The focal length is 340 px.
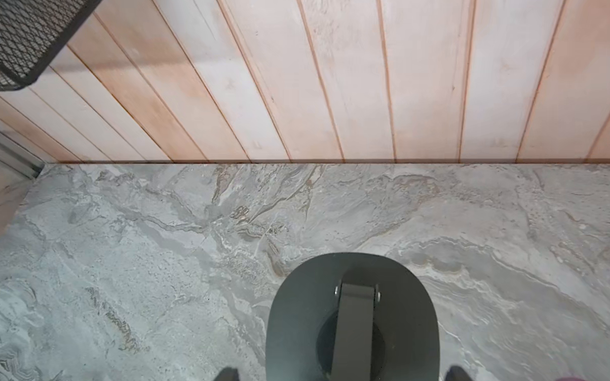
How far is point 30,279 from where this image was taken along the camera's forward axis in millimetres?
501

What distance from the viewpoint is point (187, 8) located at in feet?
1.094

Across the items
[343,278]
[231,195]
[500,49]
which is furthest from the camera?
[231,195]

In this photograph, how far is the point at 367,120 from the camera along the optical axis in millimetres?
387

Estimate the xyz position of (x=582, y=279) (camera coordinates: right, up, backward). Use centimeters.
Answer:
(25.5, -7.6, -28.5)

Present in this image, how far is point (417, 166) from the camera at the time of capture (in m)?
0.396

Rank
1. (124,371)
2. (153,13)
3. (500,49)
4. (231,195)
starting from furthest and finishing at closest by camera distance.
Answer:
(231,195)
(124,371)
(153,13)
(500,49)

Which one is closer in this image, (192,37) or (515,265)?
(515,265)

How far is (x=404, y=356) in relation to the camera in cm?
15.3

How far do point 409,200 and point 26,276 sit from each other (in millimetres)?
523

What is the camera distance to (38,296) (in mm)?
482

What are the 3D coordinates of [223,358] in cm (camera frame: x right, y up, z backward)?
(-8.2, -16.2, -36.0)

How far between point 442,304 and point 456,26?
0.237 meters

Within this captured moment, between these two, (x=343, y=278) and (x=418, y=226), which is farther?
(x=418, y=226)

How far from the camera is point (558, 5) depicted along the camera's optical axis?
0.798ft

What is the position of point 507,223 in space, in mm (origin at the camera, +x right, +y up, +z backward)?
(210, -32, -330)

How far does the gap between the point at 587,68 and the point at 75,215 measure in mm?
653

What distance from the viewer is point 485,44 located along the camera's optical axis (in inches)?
11.08

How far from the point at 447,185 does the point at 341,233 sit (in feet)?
0.429

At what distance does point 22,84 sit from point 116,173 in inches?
14.52

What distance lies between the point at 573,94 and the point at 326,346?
31.9 centimetres

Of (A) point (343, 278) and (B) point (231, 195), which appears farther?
(B) point (231, 195)

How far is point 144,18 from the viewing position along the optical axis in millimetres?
354
